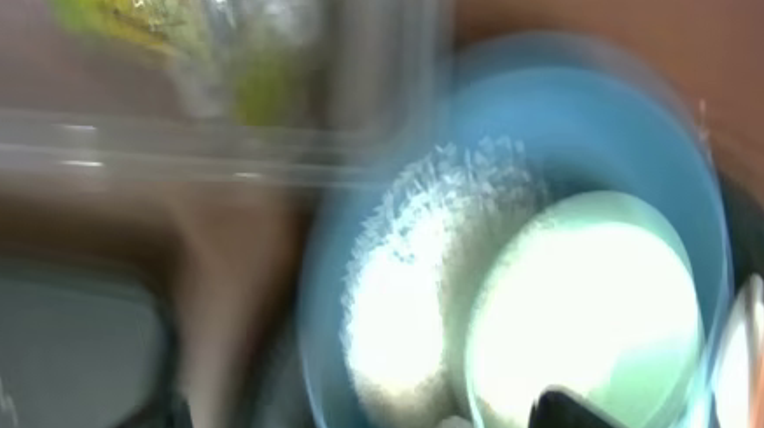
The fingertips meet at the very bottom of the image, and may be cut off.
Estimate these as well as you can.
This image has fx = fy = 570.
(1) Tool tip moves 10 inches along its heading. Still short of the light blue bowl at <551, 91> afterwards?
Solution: No
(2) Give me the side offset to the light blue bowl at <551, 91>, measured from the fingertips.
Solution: Right by 3.4 inches
